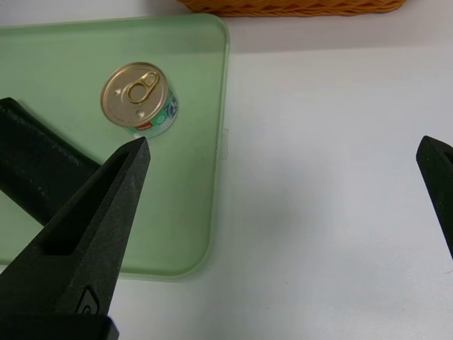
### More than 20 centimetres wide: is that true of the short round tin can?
no

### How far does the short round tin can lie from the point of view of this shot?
32.2 centimetres

